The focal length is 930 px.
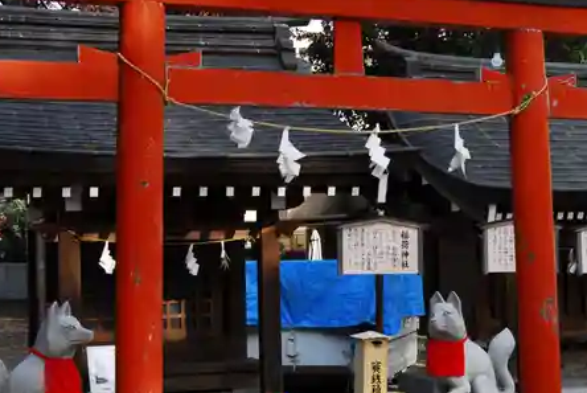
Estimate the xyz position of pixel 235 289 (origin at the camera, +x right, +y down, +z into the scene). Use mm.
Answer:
(-587, 949, 9557)

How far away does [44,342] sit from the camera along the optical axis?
6.53 m

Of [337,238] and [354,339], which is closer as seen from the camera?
[354,339]

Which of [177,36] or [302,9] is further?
[177,36]

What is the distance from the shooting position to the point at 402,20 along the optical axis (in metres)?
6.18

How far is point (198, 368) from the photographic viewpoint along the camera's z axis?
366 inches

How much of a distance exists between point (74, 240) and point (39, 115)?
1204 mm

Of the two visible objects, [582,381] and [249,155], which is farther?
[582,381]

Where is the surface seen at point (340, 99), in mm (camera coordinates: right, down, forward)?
(303, -622, 5983)

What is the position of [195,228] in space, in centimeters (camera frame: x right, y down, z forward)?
(-95, 31, 908)

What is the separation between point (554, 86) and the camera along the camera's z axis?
662 cm

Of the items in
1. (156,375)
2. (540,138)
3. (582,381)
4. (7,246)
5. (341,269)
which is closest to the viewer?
(156,375)

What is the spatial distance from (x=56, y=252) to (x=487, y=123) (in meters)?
5.09

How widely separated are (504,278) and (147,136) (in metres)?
5.53

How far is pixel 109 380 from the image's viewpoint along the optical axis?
28.0 ft

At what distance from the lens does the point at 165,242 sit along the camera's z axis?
9.17 meters

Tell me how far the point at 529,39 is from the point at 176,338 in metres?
4.76

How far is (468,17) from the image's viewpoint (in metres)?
6.30

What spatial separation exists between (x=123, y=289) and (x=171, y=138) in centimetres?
344

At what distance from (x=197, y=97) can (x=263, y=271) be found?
361 cm

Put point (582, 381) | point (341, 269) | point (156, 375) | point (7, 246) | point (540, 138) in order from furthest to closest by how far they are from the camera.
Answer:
point (7, 246) → point (582, 381) → point (341, 269) → point (540, 138) → point (156, 375)

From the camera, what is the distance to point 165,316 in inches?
368

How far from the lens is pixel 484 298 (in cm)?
995
